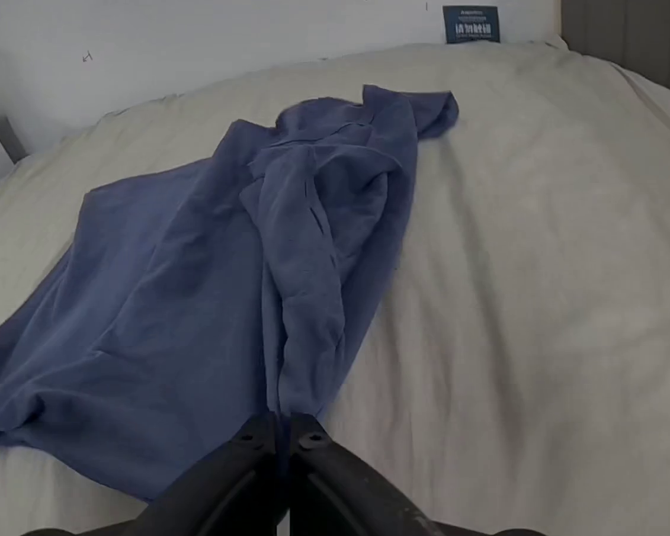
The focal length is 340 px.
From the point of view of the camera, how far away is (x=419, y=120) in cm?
35.5

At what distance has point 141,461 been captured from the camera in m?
0.156

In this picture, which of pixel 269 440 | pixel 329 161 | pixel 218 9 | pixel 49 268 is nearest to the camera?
pixel 269 440

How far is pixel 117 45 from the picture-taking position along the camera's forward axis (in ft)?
2.691

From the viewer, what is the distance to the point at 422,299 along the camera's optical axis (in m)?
0.222

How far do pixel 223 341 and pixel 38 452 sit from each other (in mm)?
187

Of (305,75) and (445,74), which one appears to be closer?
(445,74)

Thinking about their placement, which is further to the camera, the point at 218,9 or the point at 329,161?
the point at 218,9

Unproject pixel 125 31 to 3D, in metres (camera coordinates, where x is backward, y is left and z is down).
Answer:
(-0.788, 0.669, -0.807)

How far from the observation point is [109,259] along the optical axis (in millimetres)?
288

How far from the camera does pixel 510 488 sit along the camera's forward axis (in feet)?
0.441

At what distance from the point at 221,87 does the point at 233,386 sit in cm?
85.0

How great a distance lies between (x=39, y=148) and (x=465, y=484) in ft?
6.030

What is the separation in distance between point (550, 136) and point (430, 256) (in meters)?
0.253

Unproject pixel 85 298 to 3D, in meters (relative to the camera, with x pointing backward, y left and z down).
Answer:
(-0.258, 0.235, 0.029)

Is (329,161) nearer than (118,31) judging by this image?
Yes

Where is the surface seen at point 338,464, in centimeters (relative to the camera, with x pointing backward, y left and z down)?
(-7.6, -0.2, 4.9)

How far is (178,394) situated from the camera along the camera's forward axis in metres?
0.183

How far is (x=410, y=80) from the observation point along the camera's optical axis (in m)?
0.526

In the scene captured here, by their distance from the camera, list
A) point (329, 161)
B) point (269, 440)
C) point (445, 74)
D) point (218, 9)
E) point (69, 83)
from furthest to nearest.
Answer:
1. point (69, 83)
2. point (218, 9)
3. point (445, 74)
4. point (329, 161)
5. point (269, 440)

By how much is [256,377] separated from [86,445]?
0.128 metres

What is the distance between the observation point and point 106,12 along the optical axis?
72.7cm

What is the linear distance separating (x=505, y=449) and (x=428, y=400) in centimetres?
5.3
